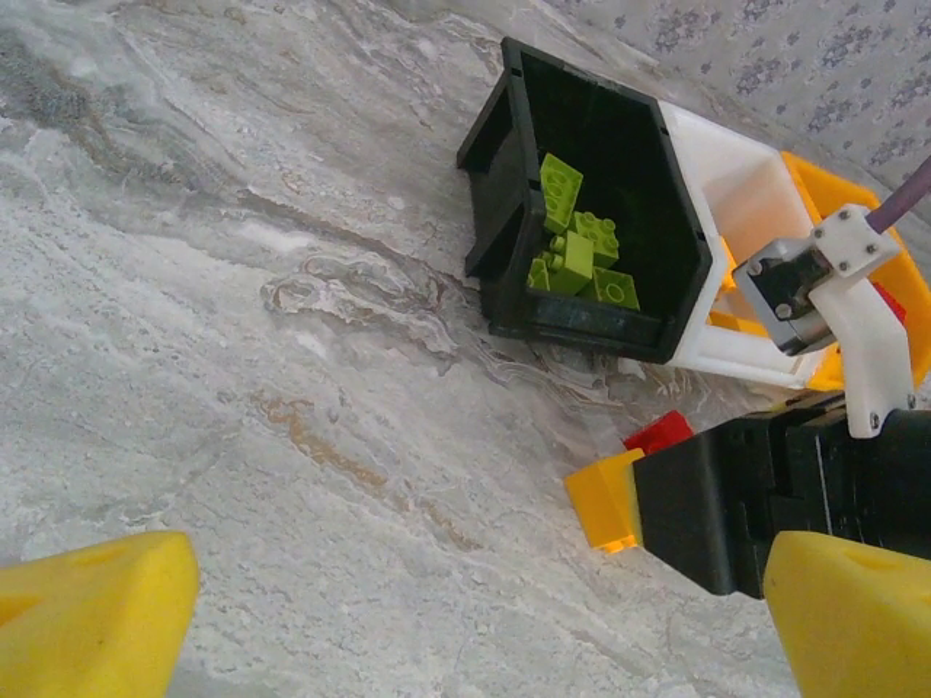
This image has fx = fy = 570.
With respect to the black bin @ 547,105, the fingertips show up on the left side of the frame.
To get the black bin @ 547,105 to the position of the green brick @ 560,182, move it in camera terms 0.6 inches right, 1.6 inches down and 1.6 inches forward.
